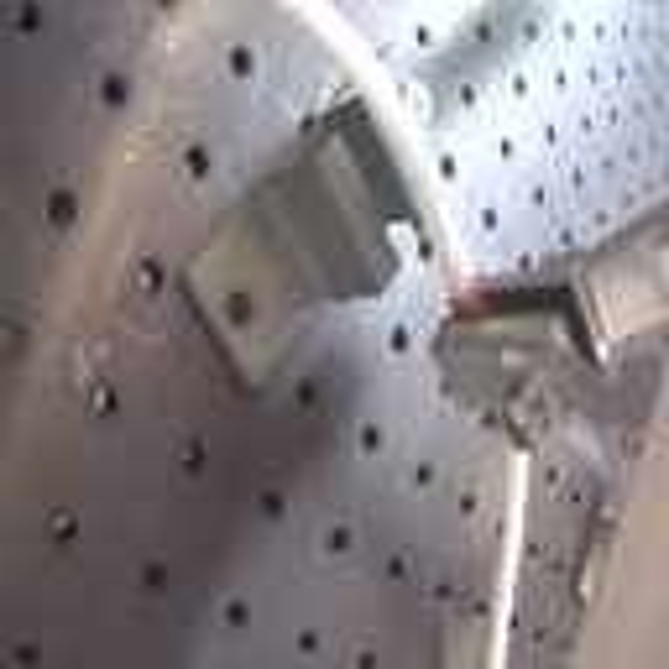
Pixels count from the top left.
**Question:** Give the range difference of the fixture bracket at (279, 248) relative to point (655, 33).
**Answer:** -16.1 centimeters

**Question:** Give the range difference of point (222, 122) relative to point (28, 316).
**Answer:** 2.6 centimeters

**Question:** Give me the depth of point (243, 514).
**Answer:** 13.3 centimeters

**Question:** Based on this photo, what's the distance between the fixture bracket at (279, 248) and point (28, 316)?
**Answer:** 6.1 centimeters

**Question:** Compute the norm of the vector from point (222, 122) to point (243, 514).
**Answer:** 7.3 centimeters

